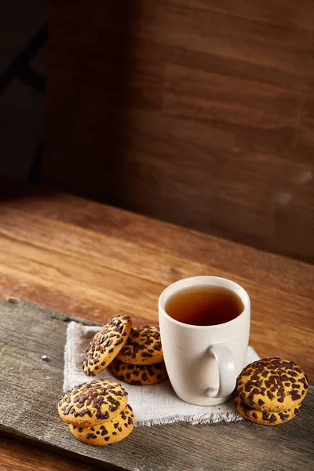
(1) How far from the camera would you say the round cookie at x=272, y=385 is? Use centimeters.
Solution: 105.4cm.
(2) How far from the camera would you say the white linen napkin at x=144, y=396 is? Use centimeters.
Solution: 110.8cm.
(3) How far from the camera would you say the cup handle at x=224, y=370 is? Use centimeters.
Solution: 104.1cm.
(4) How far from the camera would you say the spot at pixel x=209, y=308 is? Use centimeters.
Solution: 110.0cm.
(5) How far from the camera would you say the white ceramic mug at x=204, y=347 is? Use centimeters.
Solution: 104.8cm.
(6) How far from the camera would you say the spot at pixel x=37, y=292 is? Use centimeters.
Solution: 130.9cm.
